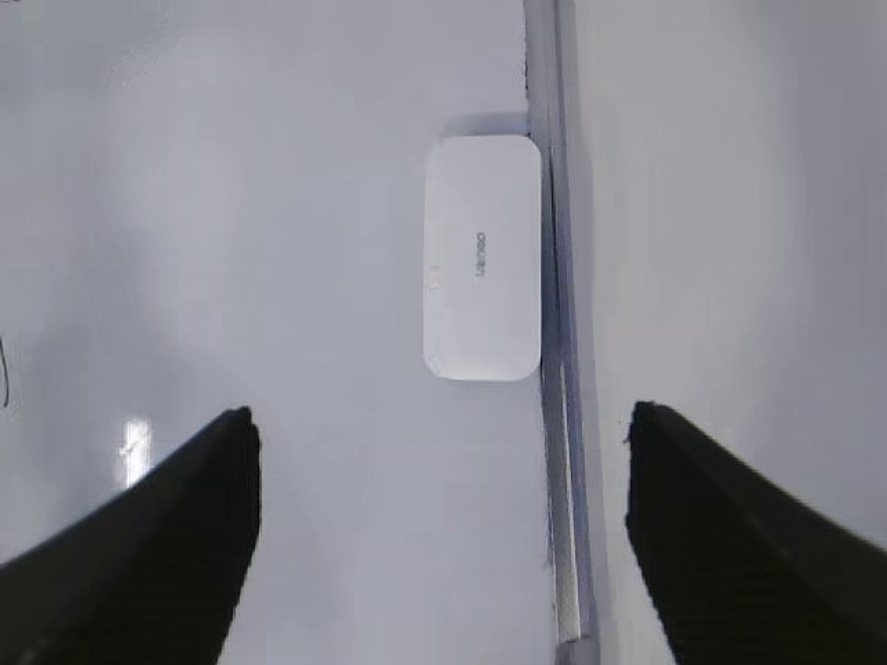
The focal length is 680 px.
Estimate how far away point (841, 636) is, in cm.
6.2
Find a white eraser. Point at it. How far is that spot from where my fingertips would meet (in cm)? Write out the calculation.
Where the fingertips would meet: pixel (440, 449), depth ≈ 12.1 cm
White eraser: pixel (481, 294), depth ≈ 35.1 cm
Ahead = object depth − fingertip depth = 35.1 − 12.1 = 23.0 cm
Right of the fingertips ≈ 1.9 cm
Down from the fingertips ≈ -3.2 cm
Total distance = √(ahead² + right² + down²) = √(23.0² + 1.9² + (-3.2)²) = 23.3 cm
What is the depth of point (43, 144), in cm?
42.8
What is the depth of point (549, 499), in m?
0.364
